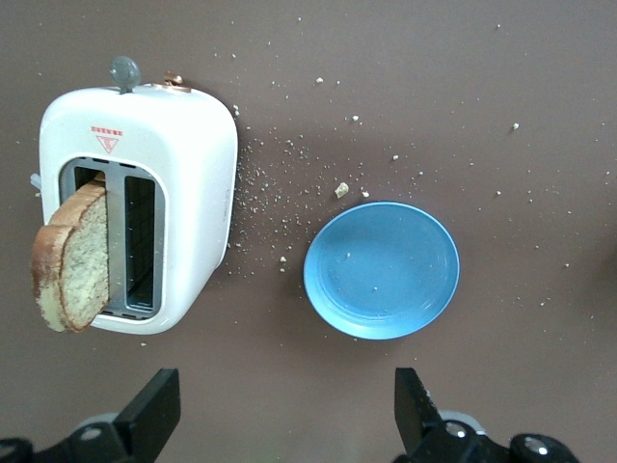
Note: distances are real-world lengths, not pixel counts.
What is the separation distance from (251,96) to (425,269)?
0.305 metres

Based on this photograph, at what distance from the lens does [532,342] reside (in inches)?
21.15

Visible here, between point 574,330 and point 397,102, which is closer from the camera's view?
point 397,102

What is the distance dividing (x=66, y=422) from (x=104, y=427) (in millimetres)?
686

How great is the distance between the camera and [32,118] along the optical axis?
440mm

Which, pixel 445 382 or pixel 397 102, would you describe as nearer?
pixel 397 102

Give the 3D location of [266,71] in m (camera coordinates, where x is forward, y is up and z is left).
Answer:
(0.414, 0.182, 0.050)

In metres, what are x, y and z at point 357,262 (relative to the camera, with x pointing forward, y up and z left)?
(0.492, -0.036, -0.060)

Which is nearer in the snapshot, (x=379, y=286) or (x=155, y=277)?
(x=155, y=277)

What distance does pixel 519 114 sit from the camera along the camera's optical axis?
42.1 centimetres

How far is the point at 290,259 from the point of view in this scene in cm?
50.0

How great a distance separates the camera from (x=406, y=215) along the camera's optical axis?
45.5 centimetres

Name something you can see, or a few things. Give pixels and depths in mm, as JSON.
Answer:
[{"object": "blue plate", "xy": [382, 271], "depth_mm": 495}]

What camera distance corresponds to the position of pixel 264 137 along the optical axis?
1.446 feet

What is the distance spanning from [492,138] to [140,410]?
0.444 meters

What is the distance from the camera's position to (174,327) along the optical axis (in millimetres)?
548

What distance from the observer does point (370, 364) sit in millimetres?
561

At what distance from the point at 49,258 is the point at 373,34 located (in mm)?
366
